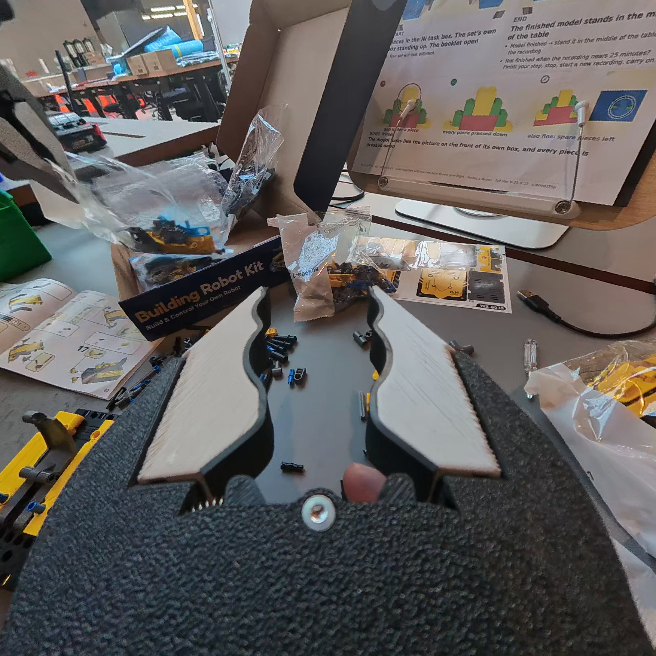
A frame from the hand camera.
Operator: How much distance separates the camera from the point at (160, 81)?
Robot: 263.2 centimetres
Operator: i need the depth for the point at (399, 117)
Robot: 36.7 centimetres
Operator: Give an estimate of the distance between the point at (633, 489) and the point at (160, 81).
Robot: 378.2 centimetres
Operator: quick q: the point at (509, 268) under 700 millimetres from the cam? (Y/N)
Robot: Y
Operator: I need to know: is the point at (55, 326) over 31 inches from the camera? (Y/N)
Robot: N
